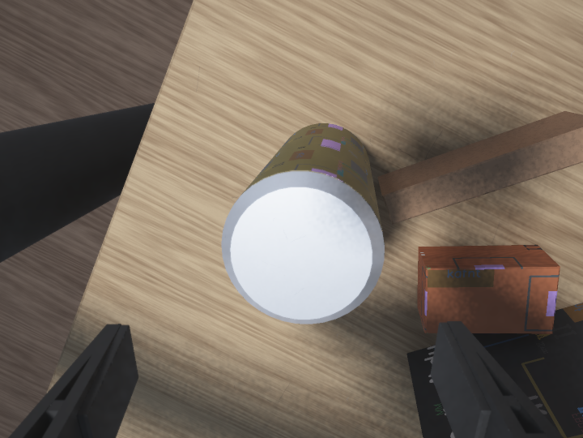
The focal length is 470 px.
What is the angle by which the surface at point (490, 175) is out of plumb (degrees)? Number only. 90
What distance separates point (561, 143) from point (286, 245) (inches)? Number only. 5.8
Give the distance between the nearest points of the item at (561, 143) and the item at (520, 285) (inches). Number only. 1.3
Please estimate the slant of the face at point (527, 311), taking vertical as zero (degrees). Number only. 90
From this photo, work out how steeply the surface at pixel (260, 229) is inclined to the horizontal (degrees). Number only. 0
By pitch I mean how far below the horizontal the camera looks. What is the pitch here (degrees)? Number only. 71
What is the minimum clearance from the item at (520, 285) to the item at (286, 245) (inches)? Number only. 1.9
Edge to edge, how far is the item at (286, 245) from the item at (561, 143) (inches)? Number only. 0.2
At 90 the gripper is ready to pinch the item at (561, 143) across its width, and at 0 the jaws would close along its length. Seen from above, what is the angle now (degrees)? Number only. 22
